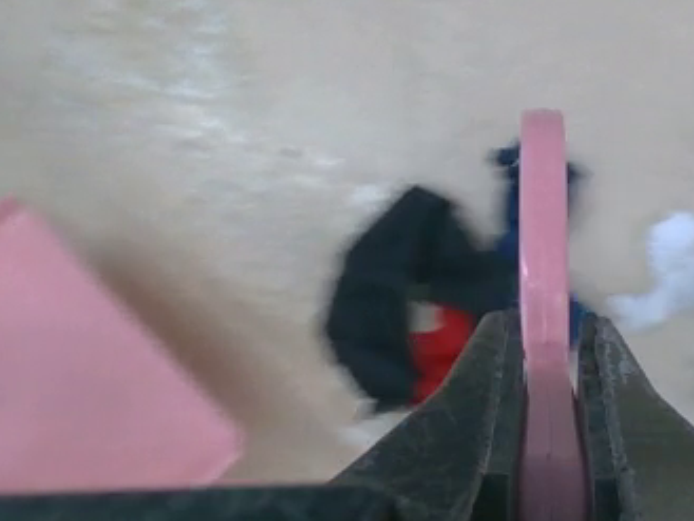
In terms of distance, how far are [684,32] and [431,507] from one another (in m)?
0.346

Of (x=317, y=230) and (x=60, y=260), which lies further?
(x=317, y=230)

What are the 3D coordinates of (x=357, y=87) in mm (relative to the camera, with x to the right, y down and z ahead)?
(6, -76, 410)

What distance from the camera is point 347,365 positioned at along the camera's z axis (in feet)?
1.305

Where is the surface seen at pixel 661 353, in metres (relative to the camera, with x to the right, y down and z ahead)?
(0.130, 0.040, 0.368)

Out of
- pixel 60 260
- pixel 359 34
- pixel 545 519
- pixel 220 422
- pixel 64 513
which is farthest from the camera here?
pixel 359 34

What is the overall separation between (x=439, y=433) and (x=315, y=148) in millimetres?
326

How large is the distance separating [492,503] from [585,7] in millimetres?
343

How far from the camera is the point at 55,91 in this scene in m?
0.447

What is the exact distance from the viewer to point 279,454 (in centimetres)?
41.0

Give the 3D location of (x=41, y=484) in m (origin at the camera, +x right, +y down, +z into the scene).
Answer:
(-0.109, 0.082, 0.373)

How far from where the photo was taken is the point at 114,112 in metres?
0.439

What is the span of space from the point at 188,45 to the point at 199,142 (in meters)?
0.045

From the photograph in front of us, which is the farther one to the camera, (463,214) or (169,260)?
(169,260)

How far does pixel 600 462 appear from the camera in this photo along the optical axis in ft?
0.299

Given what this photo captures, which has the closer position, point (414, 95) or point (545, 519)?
point (545, 519)

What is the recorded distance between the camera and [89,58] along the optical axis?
444 mm

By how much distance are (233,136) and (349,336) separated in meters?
0.104

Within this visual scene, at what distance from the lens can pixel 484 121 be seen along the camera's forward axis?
393 millimetres

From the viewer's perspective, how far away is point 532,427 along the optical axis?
0.352 ft

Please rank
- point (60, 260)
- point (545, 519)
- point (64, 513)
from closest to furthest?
point (64, 513), point (545, 519), point (60, 260)

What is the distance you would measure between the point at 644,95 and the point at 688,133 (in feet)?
0.083

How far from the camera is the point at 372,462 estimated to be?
91mm
